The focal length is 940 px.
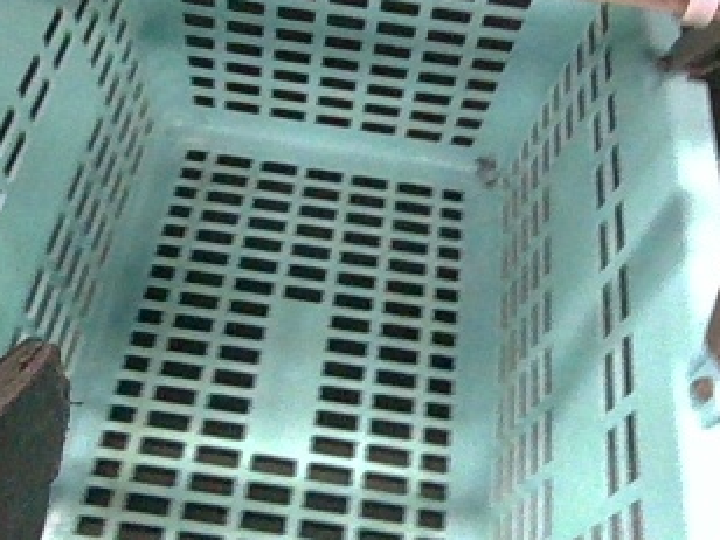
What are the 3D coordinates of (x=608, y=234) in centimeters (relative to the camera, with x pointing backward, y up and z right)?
(-37.7, 1.5, 10.0)

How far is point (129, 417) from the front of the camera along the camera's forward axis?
46.8 centimetres

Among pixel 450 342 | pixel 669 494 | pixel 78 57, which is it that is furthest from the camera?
pixel 450 342

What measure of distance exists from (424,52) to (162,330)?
205mm

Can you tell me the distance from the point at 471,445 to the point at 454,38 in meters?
0.213

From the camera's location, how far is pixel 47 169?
0.419 m

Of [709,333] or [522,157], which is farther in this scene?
[522,157]

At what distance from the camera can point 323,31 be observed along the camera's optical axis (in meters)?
0.502

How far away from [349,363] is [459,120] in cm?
15.9

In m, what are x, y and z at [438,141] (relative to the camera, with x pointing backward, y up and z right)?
(-0.563, 0.079, 0.047)

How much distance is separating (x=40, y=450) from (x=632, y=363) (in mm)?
265

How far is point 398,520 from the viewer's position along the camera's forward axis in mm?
462

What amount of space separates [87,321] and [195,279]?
64 mm

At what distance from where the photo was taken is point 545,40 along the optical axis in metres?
0.482

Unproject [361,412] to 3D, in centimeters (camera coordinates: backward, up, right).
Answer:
(-48.6, -7.1, 0.0)

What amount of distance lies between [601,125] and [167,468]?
0.258 m

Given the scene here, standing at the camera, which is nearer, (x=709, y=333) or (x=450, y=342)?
(x=709, y=333)

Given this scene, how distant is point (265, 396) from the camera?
0.482m

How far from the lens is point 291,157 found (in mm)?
561

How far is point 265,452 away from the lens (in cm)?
46.7

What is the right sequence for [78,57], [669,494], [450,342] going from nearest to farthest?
[669,494] → [78,57] → [450,342]

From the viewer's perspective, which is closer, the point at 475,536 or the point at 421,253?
the point at 475,536

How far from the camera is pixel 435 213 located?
553 mm
